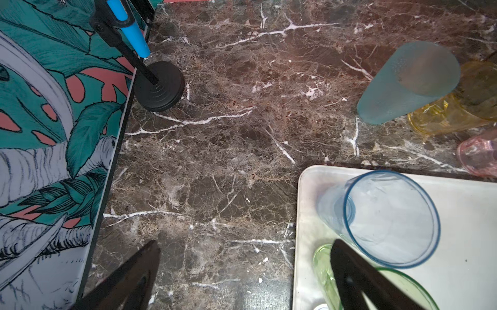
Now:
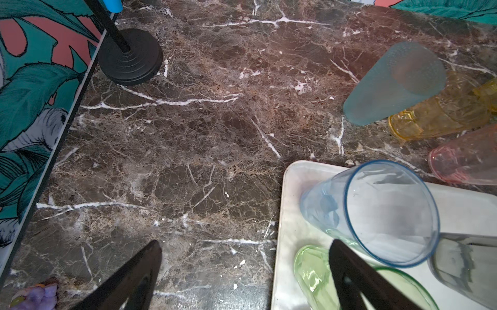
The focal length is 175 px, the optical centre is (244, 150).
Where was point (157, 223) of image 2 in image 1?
[192, 227]
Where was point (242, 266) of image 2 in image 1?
[266, 263]
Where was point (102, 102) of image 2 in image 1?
[140, 128]
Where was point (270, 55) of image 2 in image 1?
[280, 65]
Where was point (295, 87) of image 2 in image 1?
[306, 93]
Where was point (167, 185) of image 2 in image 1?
[197, 194]
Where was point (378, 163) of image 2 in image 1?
[377, 174]
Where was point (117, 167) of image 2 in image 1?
[157, 181]
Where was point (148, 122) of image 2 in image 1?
[178, 141]
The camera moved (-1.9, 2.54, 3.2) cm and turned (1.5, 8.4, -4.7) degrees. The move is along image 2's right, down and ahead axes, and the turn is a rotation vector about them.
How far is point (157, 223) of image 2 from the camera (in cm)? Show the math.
In image 1: (192, 227)
Lens distortion: small
Corrected for the turn = (192, 227) rotated by (-1.5, -8.4, 4.7) degrees = (155, 231)
Shift in y = 231 - 223 = 8 px, too small to triangulate
Depth ≈ 26.7 cm
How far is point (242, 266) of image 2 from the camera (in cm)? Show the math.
In image 1: (266, 263)
Lens distortion: small, but non-square pixels can throw off triangulation
Depth ≈ 25.8 cm
